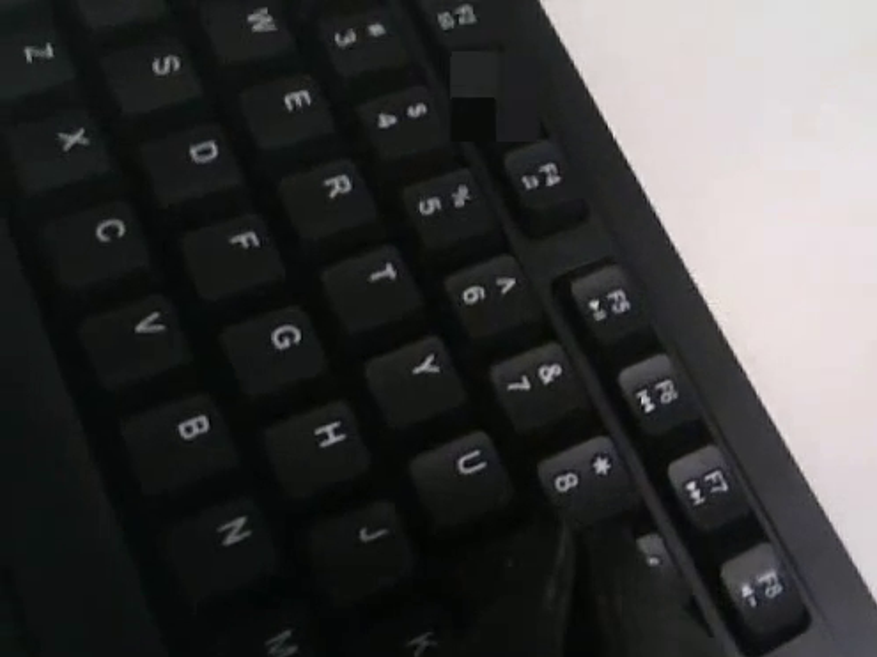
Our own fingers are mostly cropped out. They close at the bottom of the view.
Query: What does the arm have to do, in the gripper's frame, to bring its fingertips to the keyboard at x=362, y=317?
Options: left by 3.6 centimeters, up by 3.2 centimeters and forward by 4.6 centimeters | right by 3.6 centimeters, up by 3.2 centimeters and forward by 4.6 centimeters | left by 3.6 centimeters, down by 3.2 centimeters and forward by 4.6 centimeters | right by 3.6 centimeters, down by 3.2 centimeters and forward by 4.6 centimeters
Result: left by 3.6 centimeters, up by 3.2 centimeters and forward by 4.6 centimeters
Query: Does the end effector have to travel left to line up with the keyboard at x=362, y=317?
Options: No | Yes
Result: Yes
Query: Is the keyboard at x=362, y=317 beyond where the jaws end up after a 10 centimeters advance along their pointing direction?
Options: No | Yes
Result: No
